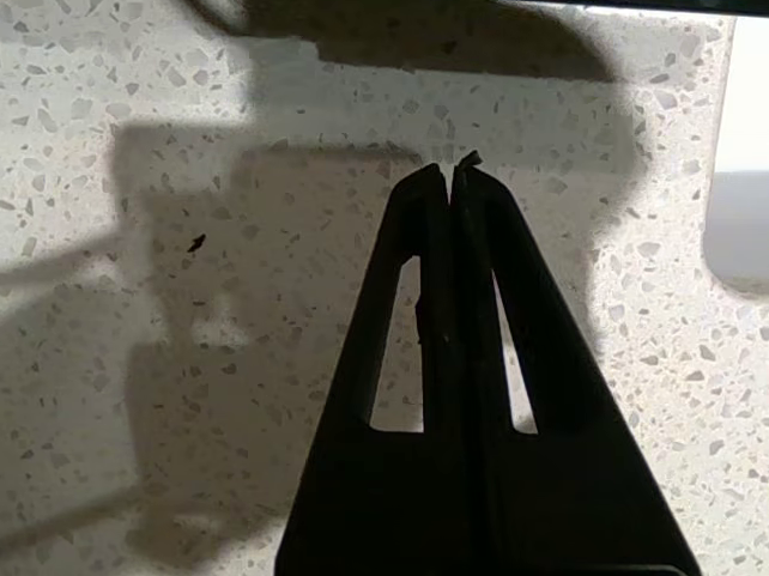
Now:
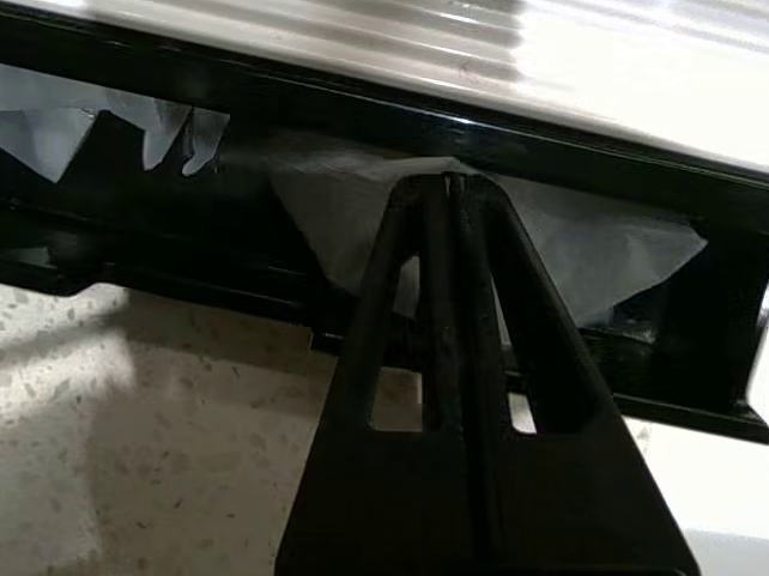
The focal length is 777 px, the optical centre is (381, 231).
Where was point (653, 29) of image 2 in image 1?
out of view
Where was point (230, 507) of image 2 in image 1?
[296, 105]
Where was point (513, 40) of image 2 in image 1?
out of view
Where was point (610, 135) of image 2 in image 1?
out of view
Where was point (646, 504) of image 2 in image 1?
on the gripper
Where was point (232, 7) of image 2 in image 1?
out of view
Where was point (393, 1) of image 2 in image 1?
out of view
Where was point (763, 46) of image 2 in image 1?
out of view
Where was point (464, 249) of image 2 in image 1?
on the gripper
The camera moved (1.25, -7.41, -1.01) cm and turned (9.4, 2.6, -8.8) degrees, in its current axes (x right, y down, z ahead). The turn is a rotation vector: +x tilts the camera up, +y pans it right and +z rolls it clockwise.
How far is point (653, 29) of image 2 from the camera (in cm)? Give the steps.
Same point in image 1: out of view, so can't triangulate
Depth ≈ 12.4 cm
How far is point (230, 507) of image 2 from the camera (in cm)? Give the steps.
Same point in image 1: (296, 105)
Lens distortion: small
Without the rotation = (296, 105) rotated by (-9.4, -2.6, 8.8) degrees = (272, 219)
Shift in y = 219 − 507 = -288 px
Pixels from centre = 219 − 231 = -12 px
Depth = (focal length × move down − pixels from centre × move ahead) / shift = (777 × (-7.41) − (-12) × (-1.01)) / (-288) = (-5757.57 − 12.12) / (-288) = -5769.69 / (-288) = 20.0 cm
